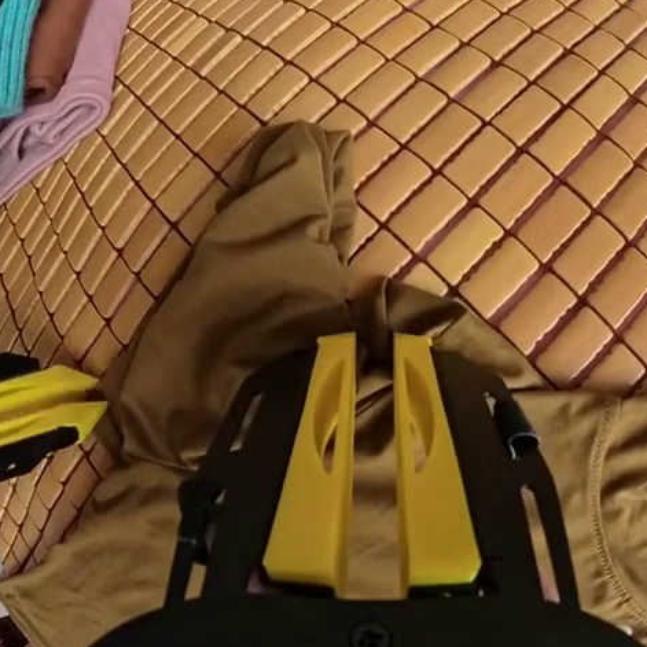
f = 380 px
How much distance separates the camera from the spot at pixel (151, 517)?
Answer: 291 mm.
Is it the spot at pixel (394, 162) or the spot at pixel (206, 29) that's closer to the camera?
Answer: The spot at pixel (394, 162).
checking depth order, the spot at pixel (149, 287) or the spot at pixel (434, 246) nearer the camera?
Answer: The spot at pixel (434, 246).
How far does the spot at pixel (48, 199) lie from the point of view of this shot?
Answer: 376 mm.
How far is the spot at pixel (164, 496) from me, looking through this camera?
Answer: 287 mm.
